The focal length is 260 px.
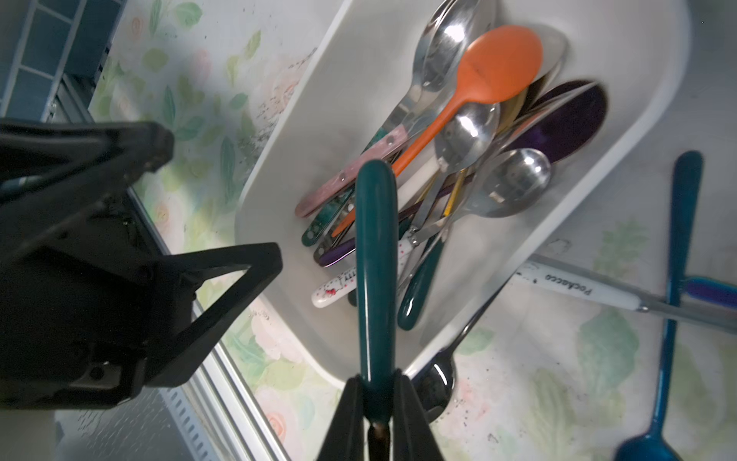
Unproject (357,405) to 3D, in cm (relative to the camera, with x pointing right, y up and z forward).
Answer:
(-0.4, -4.5, 7.4)

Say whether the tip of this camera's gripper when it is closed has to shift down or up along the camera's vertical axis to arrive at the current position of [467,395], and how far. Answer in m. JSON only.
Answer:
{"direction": "down", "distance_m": 0.060}

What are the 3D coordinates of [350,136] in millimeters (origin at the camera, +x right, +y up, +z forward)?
(-18, 81, 224)

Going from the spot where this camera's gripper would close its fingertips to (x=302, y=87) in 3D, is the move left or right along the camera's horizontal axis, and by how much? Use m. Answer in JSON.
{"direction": "left", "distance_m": 0.045}

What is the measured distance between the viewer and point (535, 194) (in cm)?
15.9

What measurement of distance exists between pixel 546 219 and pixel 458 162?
0.220 feet

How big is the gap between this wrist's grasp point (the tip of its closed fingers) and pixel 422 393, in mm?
123

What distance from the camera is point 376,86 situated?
0.683 ft

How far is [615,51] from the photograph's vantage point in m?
0.140

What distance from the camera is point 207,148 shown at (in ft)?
0.990

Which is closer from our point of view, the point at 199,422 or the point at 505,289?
the point at 505,289

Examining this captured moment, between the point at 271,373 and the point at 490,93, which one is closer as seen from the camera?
the point at 490,93

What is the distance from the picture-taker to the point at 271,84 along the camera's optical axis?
0.864 ft

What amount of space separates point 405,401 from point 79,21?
641 mm

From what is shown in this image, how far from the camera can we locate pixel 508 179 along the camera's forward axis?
0.523ft

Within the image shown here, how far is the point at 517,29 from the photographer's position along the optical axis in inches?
5.60

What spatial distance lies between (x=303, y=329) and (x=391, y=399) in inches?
4.62

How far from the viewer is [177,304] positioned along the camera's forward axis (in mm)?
131

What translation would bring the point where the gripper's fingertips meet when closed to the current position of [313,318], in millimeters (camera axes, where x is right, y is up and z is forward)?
(-43, -6, 98)

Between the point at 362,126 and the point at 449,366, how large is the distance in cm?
19.3

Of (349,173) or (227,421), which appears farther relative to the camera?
(227,421)

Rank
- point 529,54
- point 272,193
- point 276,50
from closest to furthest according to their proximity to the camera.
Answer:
point 529,54, point 272,193, point 276,50

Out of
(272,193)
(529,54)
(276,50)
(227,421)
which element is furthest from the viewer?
(227,421)

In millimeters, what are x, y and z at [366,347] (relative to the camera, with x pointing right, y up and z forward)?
(-1, -31, 78)

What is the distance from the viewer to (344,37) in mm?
163

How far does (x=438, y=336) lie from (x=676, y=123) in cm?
17.7
